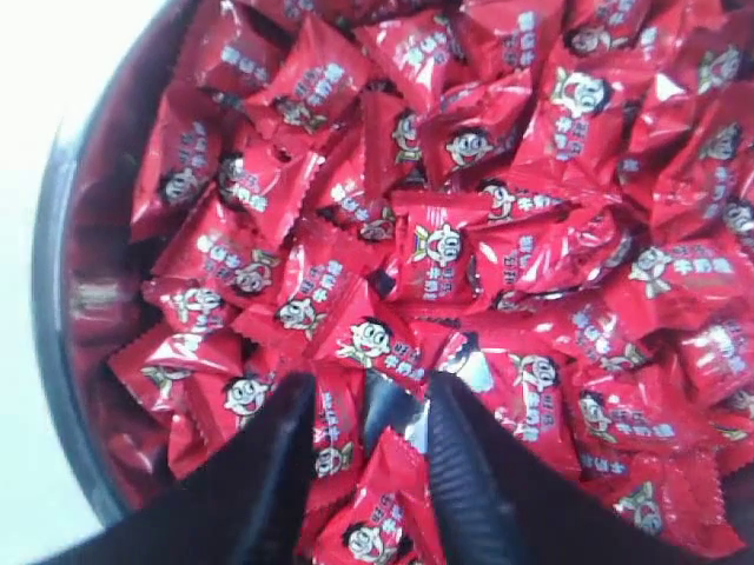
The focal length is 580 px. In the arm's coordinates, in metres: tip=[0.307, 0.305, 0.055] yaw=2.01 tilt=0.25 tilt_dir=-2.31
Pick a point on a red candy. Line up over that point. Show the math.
Red candy: pixel (179, 165)
Going straight down, the gripper lands at: (385, 349)
Error right in the image: about -0.058 m
Error up in the image: about 0.050 m
Image right, in the arm's axes = (cos(yaw), sin(yaw)) = (cos(2.01), sin(2.01)) = (-0.425, 0.905)
Image up, in the arm's axes = (-sin(yaw), cos(yaw)) = (-0.905, -0.425)
Move = error right * image right + error up * image up = -0.058 * (-0.425, 0.905) + 0.050 * (-0.905, -0.425) = (-0.021, -0.074) m
New position = tip + move = (0.307, 0.305) + (-0.021, -0.074) = (0.286, 0.231) m
Distance to move = sqrt((-0.021)^2 + (-0.074)^2) = 0.077 m
Already lined up (within 0.02 m)? 0.077 >= 0.02, so no
